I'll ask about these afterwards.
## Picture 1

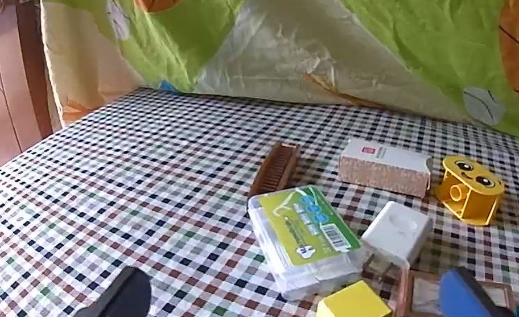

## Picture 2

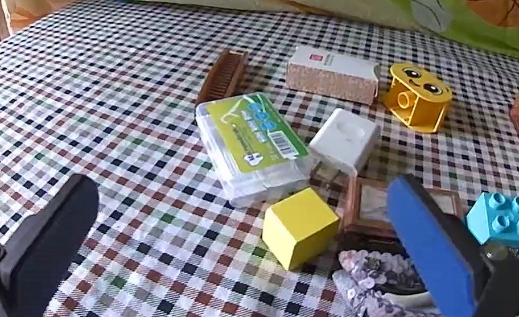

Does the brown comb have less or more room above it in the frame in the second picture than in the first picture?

less

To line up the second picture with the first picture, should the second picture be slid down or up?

down

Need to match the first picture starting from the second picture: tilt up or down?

up

